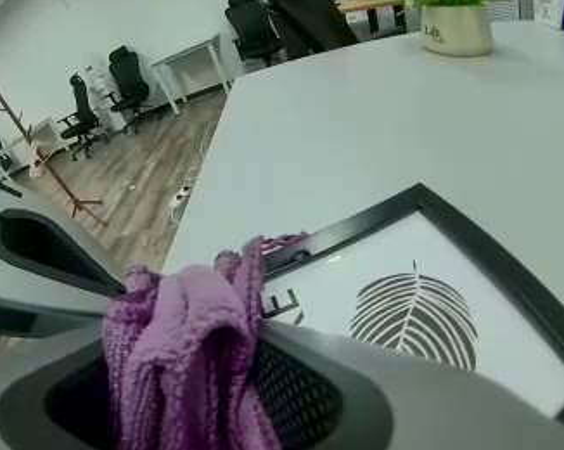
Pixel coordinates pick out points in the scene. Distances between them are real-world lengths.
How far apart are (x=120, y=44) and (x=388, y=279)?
4.27 meters

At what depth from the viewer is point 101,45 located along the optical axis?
2.65 meters

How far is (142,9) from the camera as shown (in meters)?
2.47

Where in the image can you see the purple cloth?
[187, 367]

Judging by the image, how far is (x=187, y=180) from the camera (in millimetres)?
1821

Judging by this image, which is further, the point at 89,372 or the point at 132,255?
the point at 132,255

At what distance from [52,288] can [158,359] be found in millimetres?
79

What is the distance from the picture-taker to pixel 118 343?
2.48 inches

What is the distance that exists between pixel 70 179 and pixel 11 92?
266.9cm

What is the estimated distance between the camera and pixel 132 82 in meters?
2.98

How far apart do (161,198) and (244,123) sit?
159.8cm

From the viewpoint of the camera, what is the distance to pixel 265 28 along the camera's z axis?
8.741 ft

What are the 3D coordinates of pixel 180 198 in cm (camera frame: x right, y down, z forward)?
(-65.6, -17.3, 162.8)

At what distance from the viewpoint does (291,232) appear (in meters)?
0.18

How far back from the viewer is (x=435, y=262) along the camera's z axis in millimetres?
142

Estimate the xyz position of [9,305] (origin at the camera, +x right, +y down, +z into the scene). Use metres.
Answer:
(-0.108, 0.038, 0.069)

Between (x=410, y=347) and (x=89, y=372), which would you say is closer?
(x=89, y=372)

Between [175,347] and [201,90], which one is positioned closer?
[175,347]
